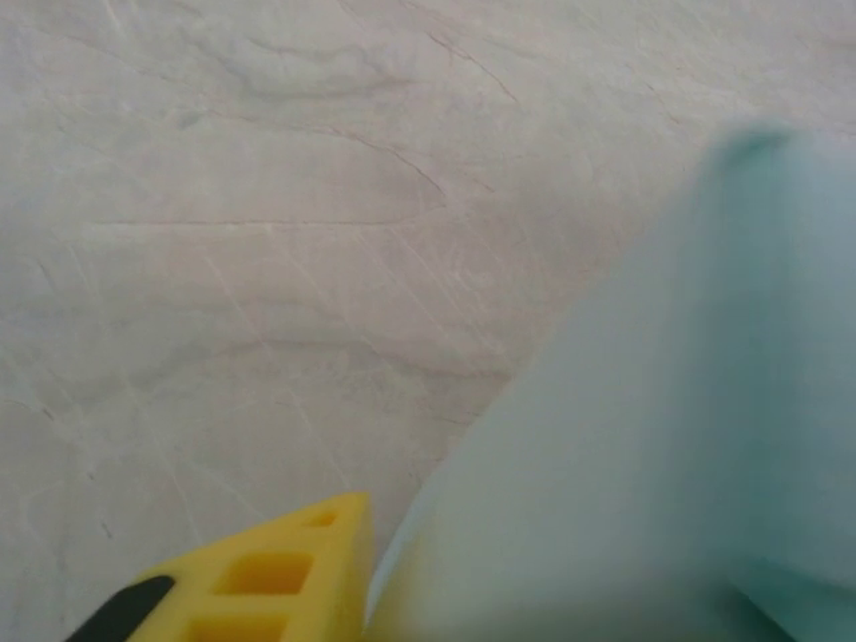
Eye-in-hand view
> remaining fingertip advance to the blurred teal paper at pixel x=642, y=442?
2 inches or so.
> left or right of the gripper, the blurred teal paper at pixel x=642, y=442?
Right, judging by the image.
